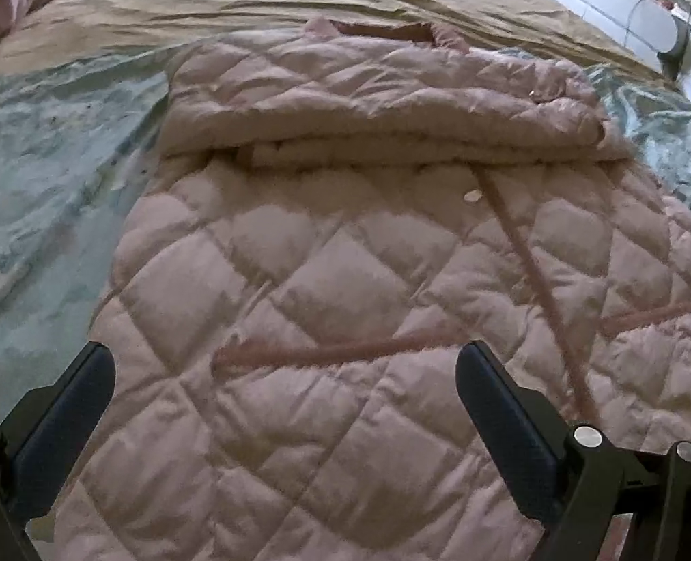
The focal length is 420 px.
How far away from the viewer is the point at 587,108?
1.152 feet

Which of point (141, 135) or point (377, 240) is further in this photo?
point (141, 135)

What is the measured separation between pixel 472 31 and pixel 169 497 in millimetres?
758

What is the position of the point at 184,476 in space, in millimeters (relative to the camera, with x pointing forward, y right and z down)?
(173, -72, 95)

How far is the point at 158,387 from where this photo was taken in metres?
0.195

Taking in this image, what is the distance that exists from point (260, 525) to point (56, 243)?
26.3 centimetres

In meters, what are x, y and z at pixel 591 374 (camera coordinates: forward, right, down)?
(0.235, 0.160, 0.064)

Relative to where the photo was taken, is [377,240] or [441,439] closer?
[441,439]

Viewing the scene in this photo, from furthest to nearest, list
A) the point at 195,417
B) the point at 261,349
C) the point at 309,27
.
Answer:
1. the point at 309,27
2. the point at 261,349
3. the point at 195,417

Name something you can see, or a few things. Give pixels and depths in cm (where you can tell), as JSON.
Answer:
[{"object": "thick band", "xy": [379, 105]}, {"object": "long pink quilted coat", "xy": [352, 317], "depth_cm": 23.9}]

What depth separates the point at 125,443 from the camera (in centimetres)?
17.3

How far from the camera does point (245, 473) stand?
179 millimetres

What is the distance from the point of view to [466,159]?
345 millimetres

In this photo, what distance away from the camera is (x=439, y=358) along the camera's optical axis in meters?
0.222

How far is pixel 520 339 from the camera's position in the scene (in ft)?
0.795

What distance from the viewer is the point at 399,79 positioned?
335 mm

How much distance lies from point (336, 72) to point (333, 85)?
2.5 centimetres

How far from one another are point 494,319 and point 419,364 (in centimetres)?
6.6
